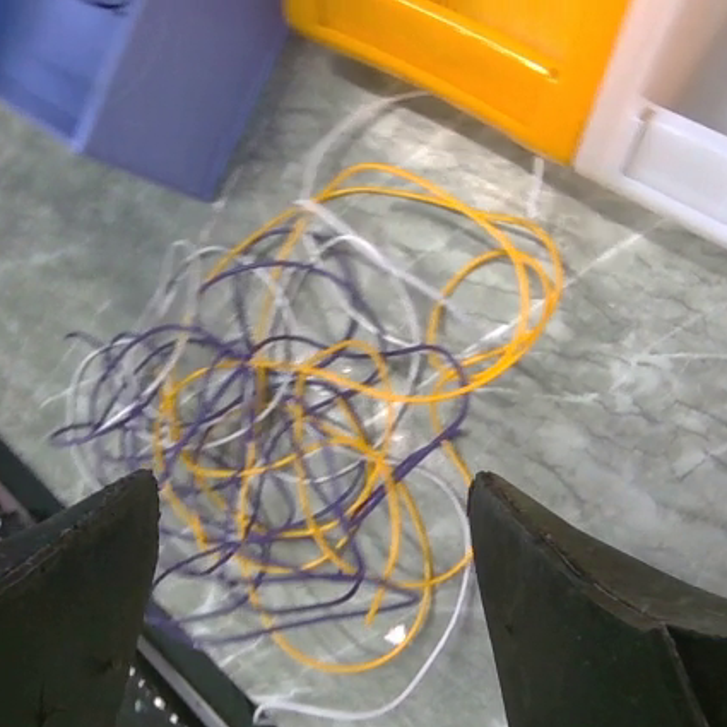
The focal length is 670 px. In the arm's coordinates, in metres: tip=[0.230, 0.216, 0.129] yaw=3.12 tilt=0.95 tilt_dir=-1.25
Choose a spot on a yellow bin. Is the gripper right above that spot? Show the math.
Yellow bin: pixel (519, 62)
Going straight down, the gripper lands at: (461, 453)
Offset right in the image ~ 0.031 m
Offset up in the image ~ 0.121 m
Image right, in the arm's axes = (cos(yaw), sin(yaw)) = (cos(3.12), sin(3.12)) = (-1.000, 0.022)
Image up, in the arm's axes = (-sin(yaw), cos(yaw)) = (-0.022, -1.000)
Move = offset right * image right + offset up * image up = 0.031 * (-1.000, 0.022) + 0.121 * (-0.022, -1.000) = (-0.034, -0.120) m
New position = tip + move = (0.230, 0.216) + (-0.034, -0.120) = (0.196, 0.096) m
Length of the move = sqrt((-0.034)**2 + (-0.120)**2) = 0.125 m
Lined up (within 0.02 m)? 0.125 >= 0.02, so no
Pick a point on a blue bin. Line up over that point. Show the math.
Blue bin: pixel (146, 82)
Going straight down, the gripper lands at: (461, 453)
Offset right in the image ~ -0.095 m
Offset up in the image ~ 0.133 m
Image right, in the arm's axes = (cos(yaw), sin(yaw)) = (cos(3.12), sin(3.12)) = (-1.000, 0.022)
Image up, in the arm's axes = (-sin(yaw), cos(yaw)) = (-0.022, -1.000)
Move = offset right * image right + offset up * image up = -0.095 * (-1.000, 0.022) + 0.133 * (-0.022, -1.000) = (0.092, -0.135) m
New position = tip + move = (0.230, 0.216) + (0.092, -0.135) = (0.322, 0.081) m
Length of the move = sqrt(0.092**2 + (-0.135)**2) = 0.163 m
Lined up before moving (within 0.02 m)? 0.163 >= 0.02, so no
